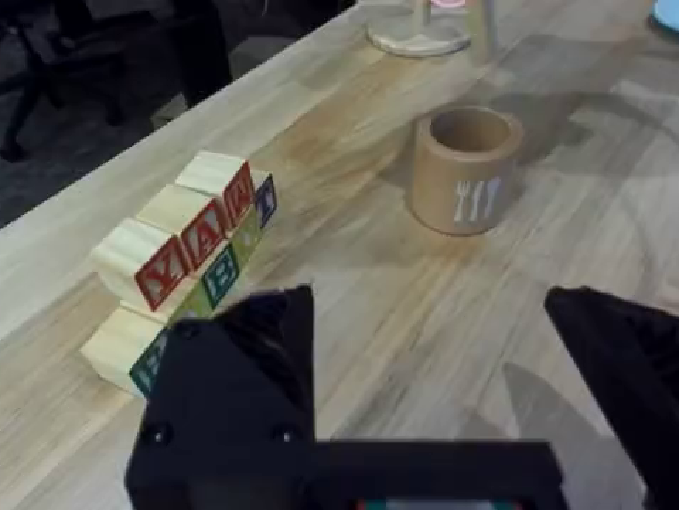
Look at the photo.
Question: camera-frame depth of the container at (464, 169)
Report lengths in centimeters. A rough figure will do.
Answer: Around 28cm.

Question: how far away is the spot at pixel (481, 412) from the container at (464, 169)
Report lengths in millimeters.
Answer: Roughly 126mm.

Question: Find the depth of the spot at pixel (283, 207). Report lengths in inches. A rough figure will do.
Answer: It's 14in away.

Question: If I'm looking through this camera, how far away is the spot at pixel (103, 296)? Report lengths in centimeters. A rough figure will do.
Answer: The depth is 30cm.

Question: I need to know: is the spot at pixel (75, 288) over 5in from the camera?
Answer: Yes

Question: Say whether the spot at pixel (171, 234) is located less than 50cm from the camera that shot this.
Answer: Yes

